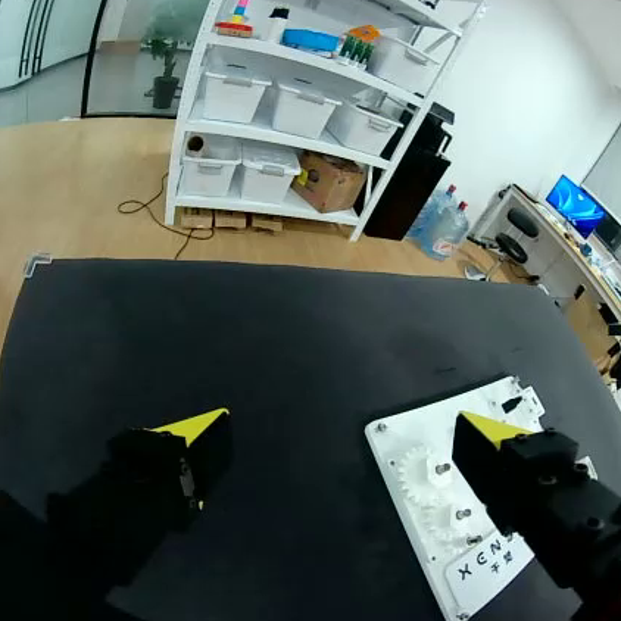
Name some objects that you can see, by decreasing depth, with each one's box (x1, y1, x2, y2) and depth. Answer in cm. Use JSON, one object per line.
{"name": "computer monitor", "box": [547, 175, 606, 238], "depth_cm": 229.0}
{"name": "large water bottle", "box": [421, 202, 469, 260], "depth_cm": 202.3}
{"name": "large water bottle", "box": [406, 184, 456, 240], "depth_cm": 202.3}
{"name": "cardboard box", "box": [250, 213, 283, 233], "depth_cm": 156.1}
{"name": "white storage shelf", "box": [177, 180, 359, 227], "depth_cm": 155.7}
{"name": "cardboard box", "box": [291, 152, 365, 213], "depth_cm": 151.4}
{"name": "cardboard box", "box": [215, 210, 247, 230], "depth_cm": 145.4}
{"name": "cardboard box", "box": [181, 207, 213, 230], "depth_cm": 138.1}
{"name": "white storage bin", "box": [241, 141, 302, 203], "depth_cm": 135.4}
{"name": "white storage bin", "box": [327, 100, 403, 156], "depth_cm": 129.1}
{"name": "white storage bin", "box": [180, 137, 241, 197], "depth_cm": 126.0}
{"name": "white storage shelf", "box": [184, 99, 388, 169], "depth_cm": 116.3}
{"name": "white storage bin", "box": [272, 78, 341, 138], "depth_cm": 115.2}
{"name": "white storage bin", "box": [368, 34, 440, 94], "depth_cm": 109.9}
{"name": "white storage bin", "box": [203, 65, 271, 124], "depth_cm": 101.3}
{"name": "white plastic gear", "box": [397, 446, 452, 508], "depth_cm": 24.7}

